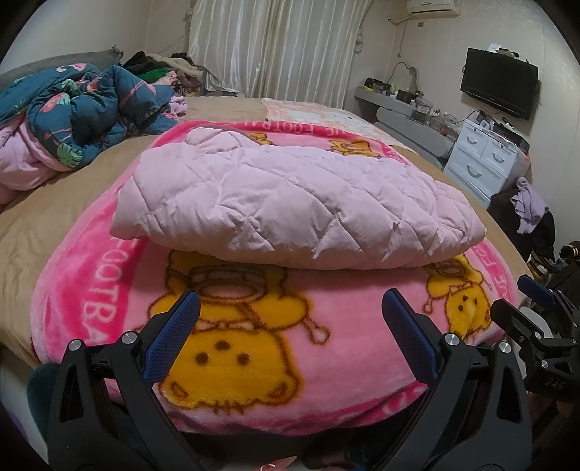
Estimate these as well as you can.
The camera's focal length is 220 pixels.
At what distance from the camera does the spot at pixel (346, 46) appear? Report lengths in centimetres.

211.4 centimetres.

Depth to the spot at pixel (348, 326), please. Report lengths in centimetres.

23.8 centimetres.

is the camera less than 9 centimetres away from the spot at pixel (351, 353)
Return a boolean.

False

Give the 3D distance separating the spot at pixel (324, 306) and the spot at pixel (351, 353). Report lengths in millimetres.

66 millimetres.

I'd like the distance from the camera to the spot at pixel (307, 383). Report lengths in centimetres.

19.2 centimetres.

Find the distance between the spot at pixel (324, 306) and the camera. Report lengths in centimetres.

25.3 centimetres.

